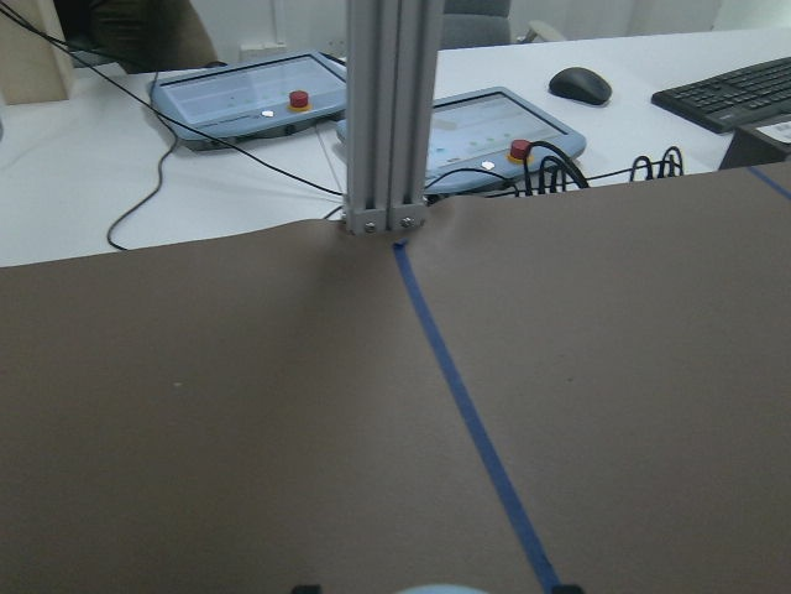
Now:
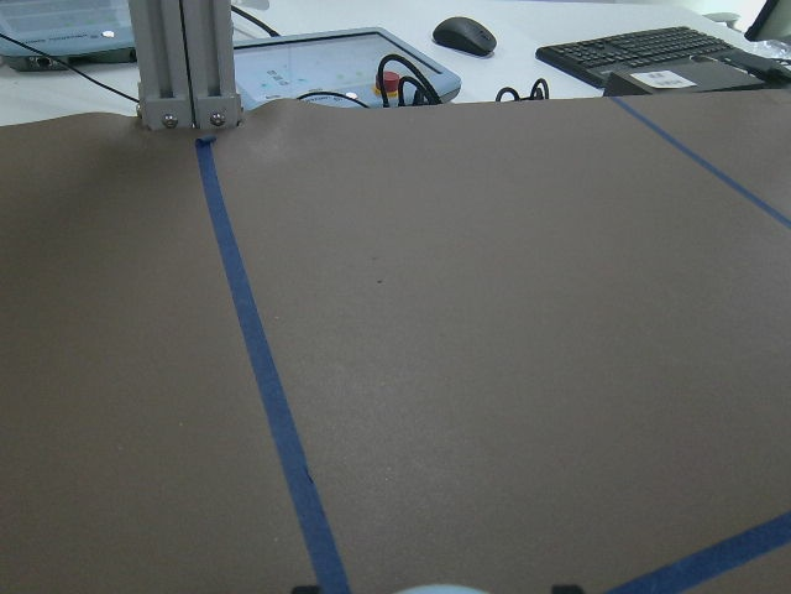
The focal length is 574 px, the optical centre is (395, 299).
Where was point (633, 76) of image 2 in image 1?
[760, 130]
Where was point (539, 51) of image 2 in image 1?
[655, 96]
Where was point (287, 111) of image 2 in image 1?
[459, 208]
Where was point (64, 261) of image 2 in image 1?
[320, 365]
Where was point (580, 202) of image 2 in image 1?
[735, 290]
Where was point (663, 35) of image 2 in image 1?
[780, 68]
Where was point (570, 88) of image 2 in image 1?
[691, 135]
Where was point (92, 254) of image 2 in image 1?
[338, 357]
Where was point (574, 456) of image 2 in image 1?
[767, 548]
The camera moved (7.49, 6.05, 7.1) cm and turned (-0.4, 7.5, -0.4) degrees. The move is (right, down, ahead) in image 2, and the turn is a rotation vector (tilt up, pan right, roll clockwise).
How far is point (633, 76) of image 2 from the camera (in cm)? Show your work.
Same point in image 1: (760, 130)
Lens distortion: small
Without the rotation = (760, 130) rotated by (0.4, -7.5, 0.4) degrees = (664, 140)
Disparity in y = 140 − 76 = 64 px
Pixels from centre = 140 − 299 = -159 px
Depth = (focal length × move down − pixels from centre × move ahead) / disparity = (574 × 6.05 − (-159) × 7.1) / 64 = (3472.7 − (-1128.9)) / 64 = 4601.6 / 64 = 71.9 cm
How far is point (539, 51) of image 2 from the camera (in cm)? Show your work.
Same point in image 1: (655, 96)
Lens distortion: small
Without the rotation = (655, 96) rotated by (0.4, -7.5, 0.4) degrees = (571, 103)
Disparity in y = 103 − 51 = 52 px
Pixels from centre = 103 − 299 = -196 px
Depth = (focal length × move down − pixels from centre × move ahead) / disparity = (574 × 6.05 − (-196) × 7.1) / 52 = (3472.7 − (-1391.6)) / 52 = 4864.3 / 52 = 93.5 cm
